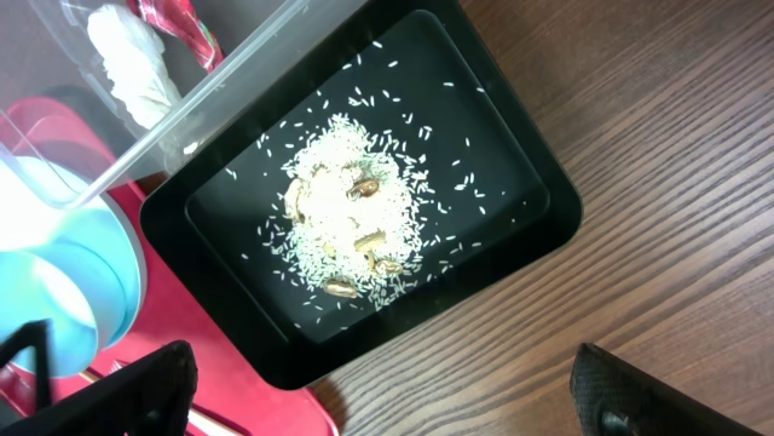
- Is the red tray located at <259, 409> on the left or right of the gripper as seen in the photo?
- left
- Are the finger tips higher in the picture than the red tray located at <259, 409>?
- yes
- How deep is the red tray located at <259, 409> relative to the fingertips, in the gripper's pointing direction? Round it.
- 7 in
